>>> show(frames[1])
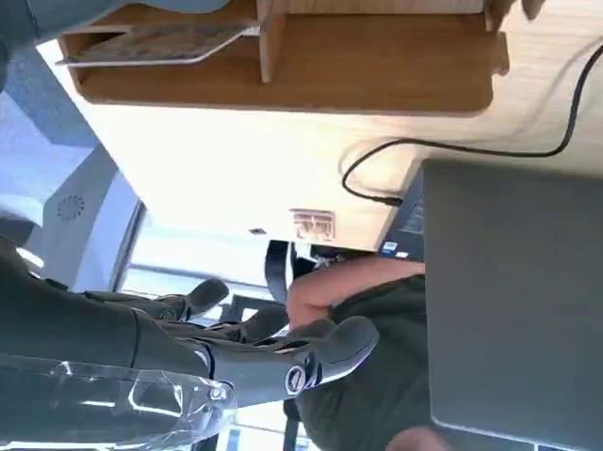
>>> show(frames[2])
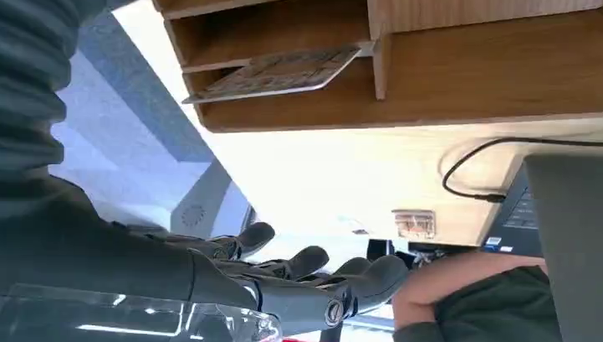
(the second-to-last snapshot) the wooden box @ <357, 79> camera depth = 18.2 centimetres.
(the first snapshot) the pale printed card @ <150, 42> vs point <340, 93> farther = Point <340, 93>.
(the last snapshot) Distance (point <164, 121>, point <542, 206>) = 167.2 centimetres.
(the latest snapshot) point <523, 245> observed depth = 50.2 centimetres.
